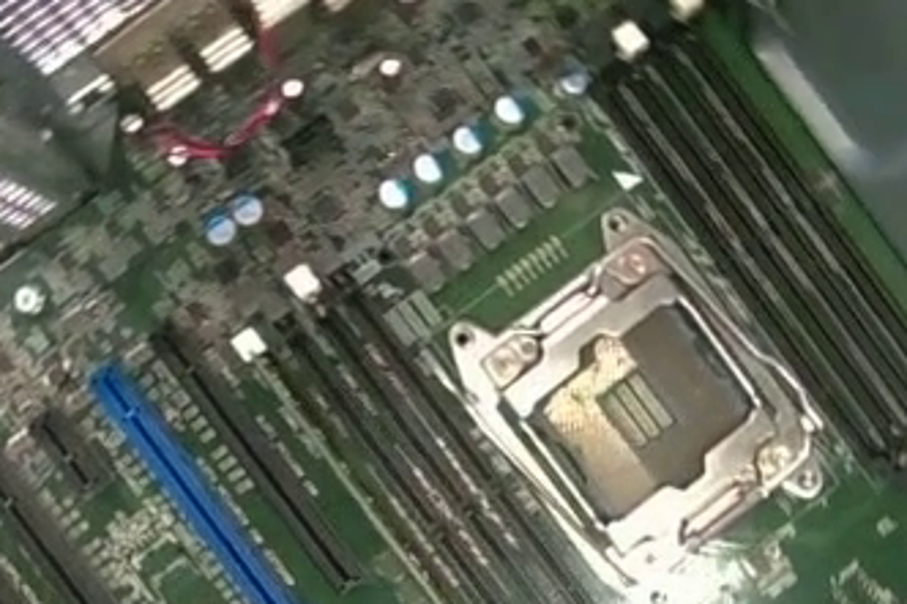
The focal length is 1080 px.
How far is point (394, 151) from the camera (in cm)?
31.5
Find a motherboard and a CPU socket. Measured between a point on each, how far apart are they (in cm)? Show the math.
Motherboard: at (517, 378), depth ≈ 30.8 cm
CPU socket: at (626, 392), depth ≈ 31.6 cm
Difference across the image ≈ 3.3 cm
Depth difference = 31.6 − 30.8 = 0.8 cm
Straight-line distance = √(difference across the image² + depth difference²) = √(3.3² + 0.8²) = 3.4 cm
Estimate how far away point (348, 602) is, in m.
0.310
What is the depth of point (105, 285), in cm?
30.9
